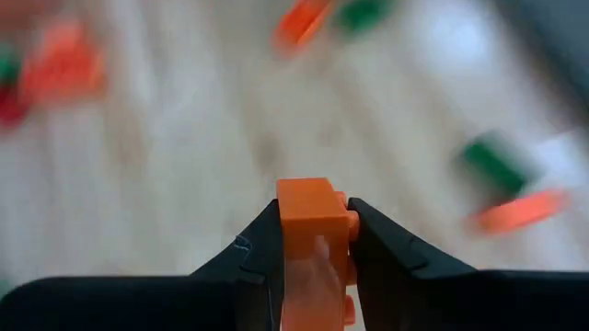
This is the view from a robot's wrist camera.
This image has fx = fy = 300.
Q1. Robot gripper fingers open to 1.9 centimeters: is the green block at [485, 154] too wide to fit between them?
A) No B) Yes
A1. B

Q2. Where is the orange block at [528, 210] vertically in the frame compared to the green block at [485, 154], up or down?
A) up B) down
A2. B

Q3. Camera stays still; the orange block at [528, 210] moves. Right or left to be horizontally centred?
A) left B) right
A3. A

